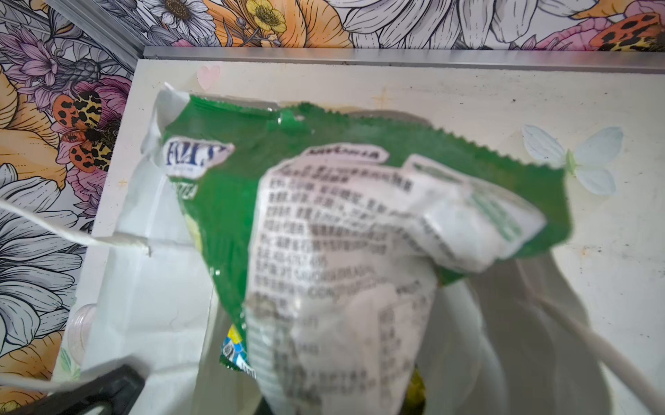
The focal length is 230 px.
- farther from viewpoint the point at (x=516, y=47) vs the point at (x=426, y=364): The point at (x=516, y=47)
- the point at (x=326, y=91) range from camera: 0.381 m
- the point at (x=436, y=353) camera distance: 0.080 m
